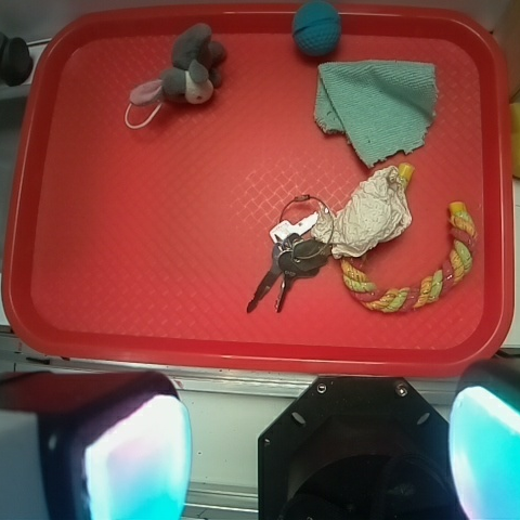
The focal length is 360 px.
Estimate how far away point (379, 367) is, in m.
0.247
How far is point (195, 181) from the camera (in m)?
0.279
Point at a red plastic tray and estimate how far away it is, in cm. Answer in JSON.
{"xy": [43, 304], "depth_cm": 27.4}
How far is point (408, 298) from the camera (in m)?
0.258
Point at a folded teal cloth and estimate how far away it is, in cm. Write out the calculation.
Pixel: (380, 103)
Edges: (375, 61), (375, 164)
Size in pixels = 164 - 61 = 103 px
True size ≈ 7.6 cm
Distance from the camera = focal length · true size / size in pixels = 360 · 7.6 / 103 = 26.6 cm
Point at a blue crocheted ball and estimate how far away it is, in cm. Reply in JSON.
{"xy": [315, 27], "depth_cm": 26.3}
